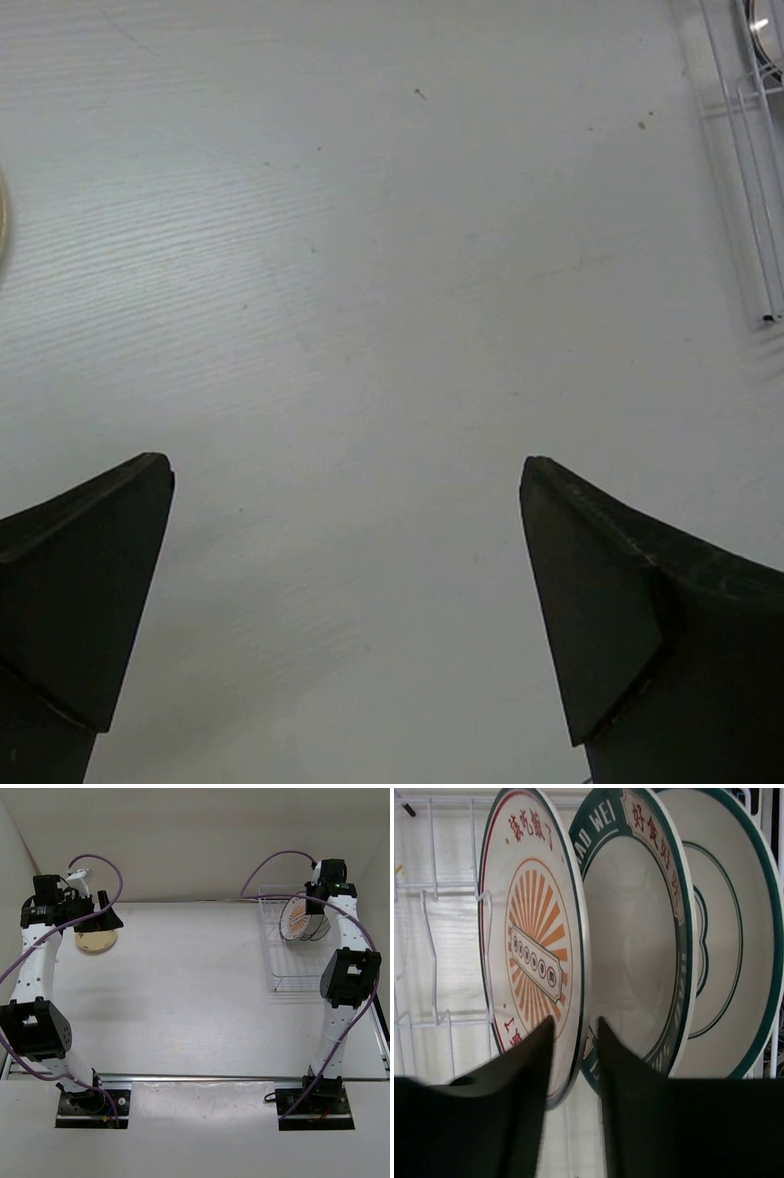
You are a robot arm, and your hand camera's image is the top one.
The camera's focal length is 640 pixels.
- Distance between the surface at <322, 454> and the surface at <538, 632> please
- 21.8 cm
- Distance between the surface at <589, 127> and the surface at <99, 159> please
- 36.4 cm
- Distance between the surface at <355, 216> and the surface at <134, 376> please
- 17.5 cm
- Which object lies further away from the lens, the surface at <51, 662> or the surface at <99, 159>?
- the surface at <99, 159>
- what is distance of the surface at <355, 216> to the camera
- 42.5 cm
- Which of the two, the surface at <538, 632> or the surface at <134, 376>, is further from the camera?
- the surface at <538, 632>
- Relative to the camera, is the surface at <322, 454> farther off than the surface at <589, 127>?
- no
